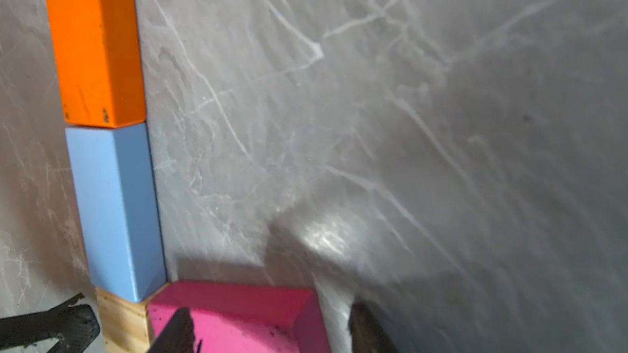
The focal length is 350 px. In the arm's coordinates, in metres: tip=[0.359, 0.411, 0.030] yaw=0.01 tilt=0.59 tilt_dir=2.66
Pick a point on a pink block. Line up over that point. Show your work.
Pink block: at (248, 340)
Spot straight below the gripper: (275, 326)
Offset right in the image ≈ -0.008 m
Offset up in the image ≈ -0.007 m
Image right, in the arm's axes = (cos(yaw), sin(yaw)) = (cos(0.01), sin(0.01)) = (1.000, 0.010)
Image up, in the arm's axes = (-sin(yaw), cos(yaw)) = (-0.010, 1.000)
Move = offset right · image right + offset up · image up = -0.008 · (1.000, 0.010) + (-0.007) · (-0.010, 1.000) = (-0.008, -0.007) m
New position = tip + move = (0.359, 0.411) + (-0.008, -0.007) = (0.351, 0.404) m
Distance to move = √((-0.008)² + (-0.007)²) = 0.011 m
Already lined up (within 0.02 m)? 0.011 < 0.02, so yes
